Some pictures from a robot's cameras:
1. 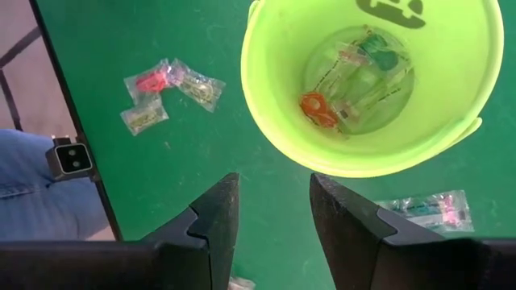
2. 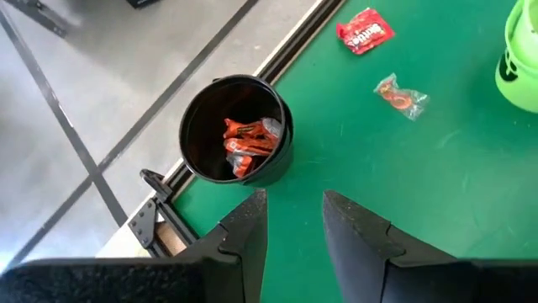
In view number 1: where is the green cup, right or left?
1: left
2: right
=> 2
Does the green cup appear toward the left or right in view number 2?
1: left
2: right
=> 2
